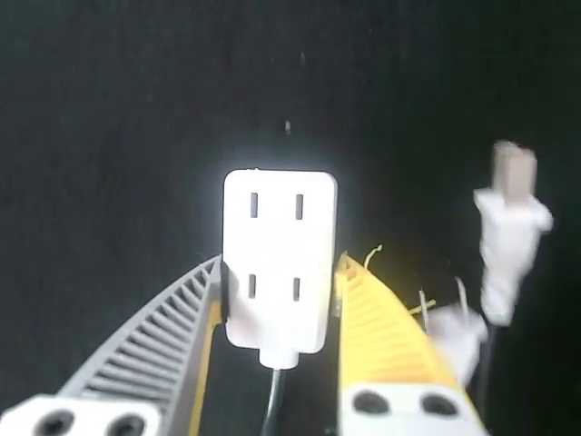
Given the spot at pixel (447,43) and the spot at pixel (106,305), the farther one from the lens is the spot at pixel (106,305).
